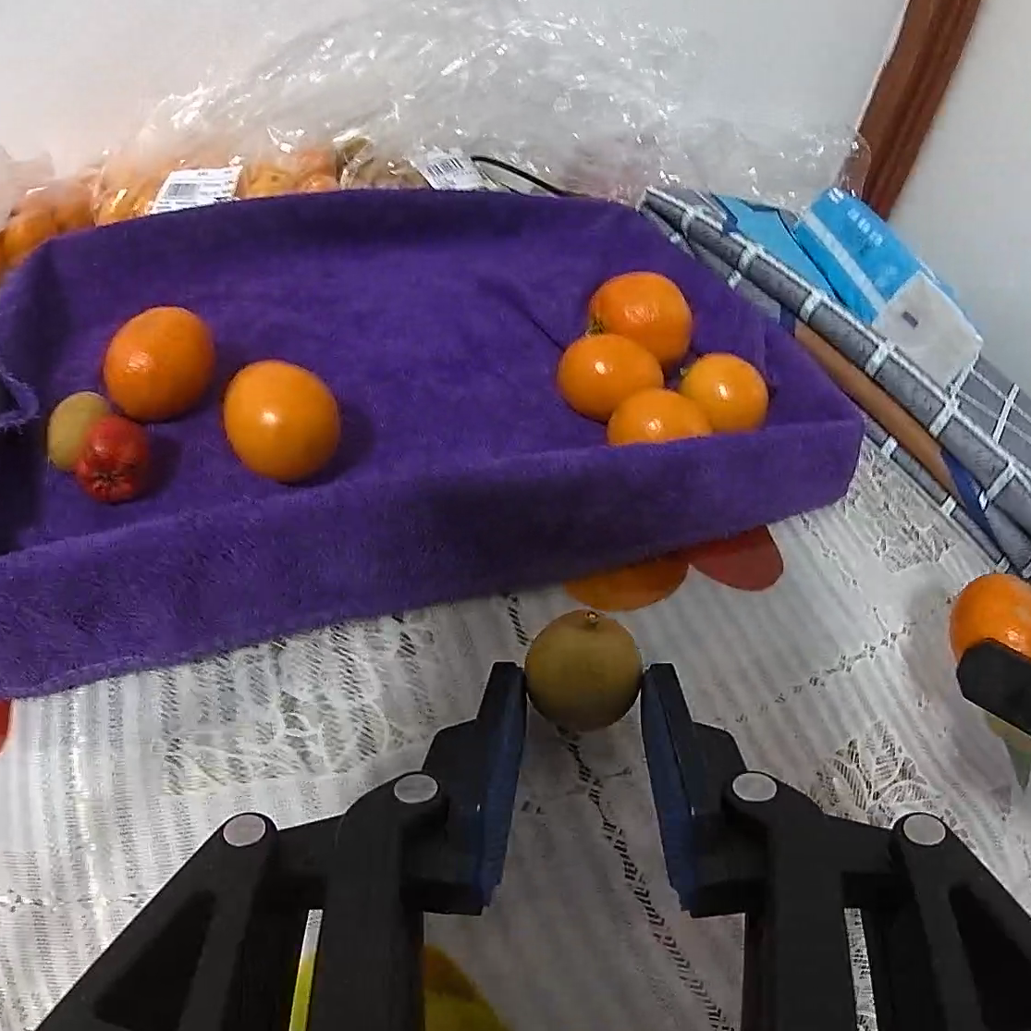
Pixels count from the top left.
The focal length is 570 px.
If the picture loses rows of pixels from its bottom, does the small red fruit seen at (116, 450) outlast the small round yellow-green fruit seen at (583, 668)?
yes
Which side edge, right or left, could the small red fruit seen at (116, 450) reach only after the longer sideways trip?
right
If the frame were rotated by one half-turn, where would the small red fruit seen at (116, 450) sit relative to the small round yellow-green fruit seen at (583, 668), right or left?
right
